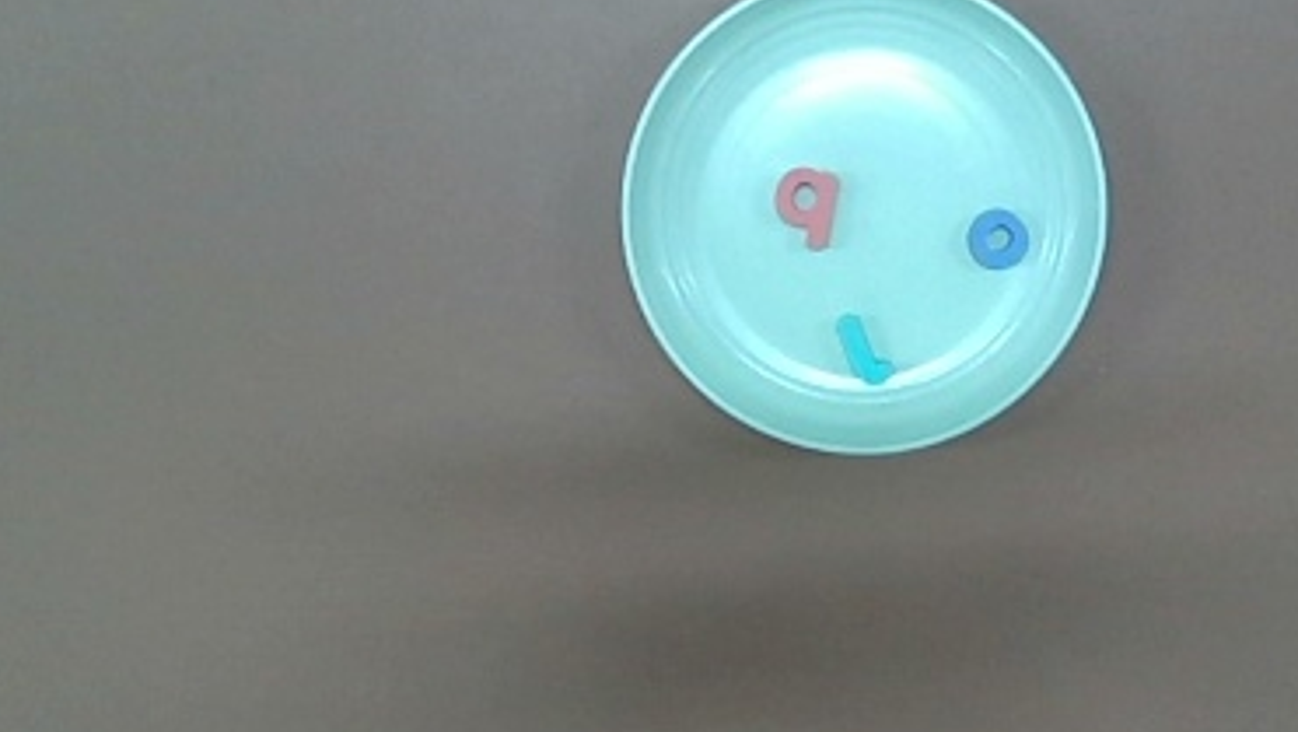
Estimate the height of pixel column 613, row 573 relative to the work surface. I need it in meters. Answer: 0.000m
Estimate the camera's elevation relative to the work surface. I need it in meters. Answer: 0.578m
